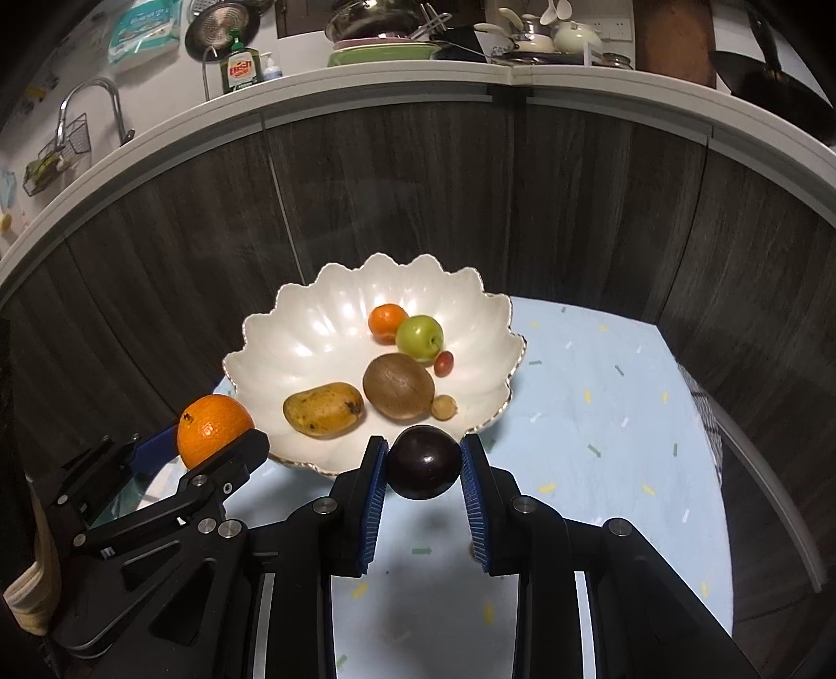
Would turning the camera to the left make the pale blue confetti-patterned cloth at (x=601, y=408) drift toward the edge of the frame? Answer in JSON. -> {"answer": "yes"}
Starting from the middle of the photo, should the arm slide right or left to avoid the pale blue confetti-patterned cloth at (x=601, y=408)? Answer in JSON. -> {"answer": "left"}
